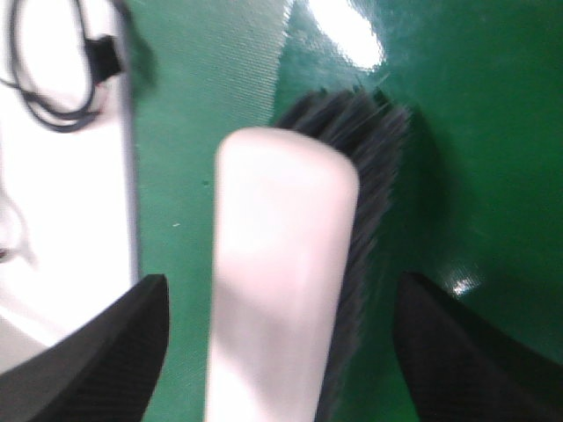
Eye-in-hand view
**Is the spot at (452,21) further away from the camera than the spot at (191,283)?**
no

**I'd like the distance from the camera to the spot at (124,280). Measure in meters.**
0.230

**How far off is the spot at (52,302) from the spot at (25,90)? Measure in meters.**
0.124

**I need the actual distance from the spot at (191,283) to the spot at (199,14), not the on-screen one. Measure in meters.**
0.125

**For my depth test, please say which of the spot at (52,302) and the spot at (199,14) is the farther object.**
spot at (52,302)

**which is nearer, the spot at (219,106) or the spot at (25,90)**
spot at (219,106)

